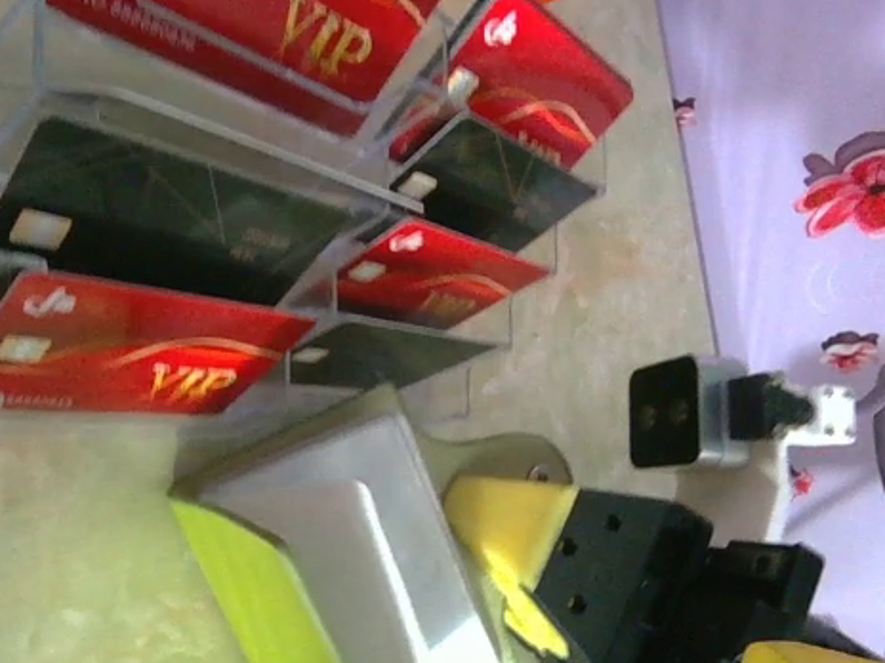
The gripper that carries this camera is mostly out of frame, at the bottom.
Measure how far the black card seen at (98, 202) is from the gripper's fingertips.

10.8 cm

How far should the end effector advance along its axis to be level with the red card seen at (69, 341)?

9.0 cm

Looking at the image, how far left or right of the fingertips is the red card seen at (69, 341)?

6.9 cm left

